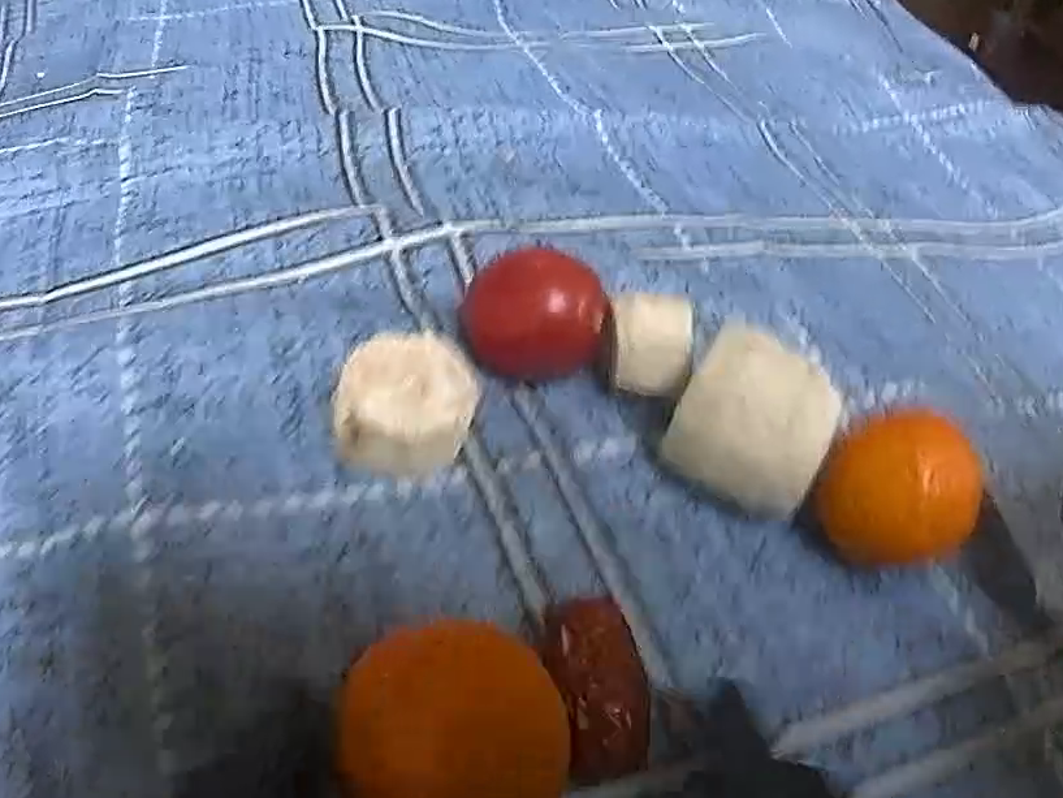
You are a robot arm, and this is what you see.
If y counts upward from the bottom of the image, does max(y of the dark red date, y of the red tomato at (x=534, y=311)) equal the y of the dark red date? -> no
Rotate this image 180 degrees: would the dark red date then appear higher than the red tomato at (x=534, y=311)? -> yes
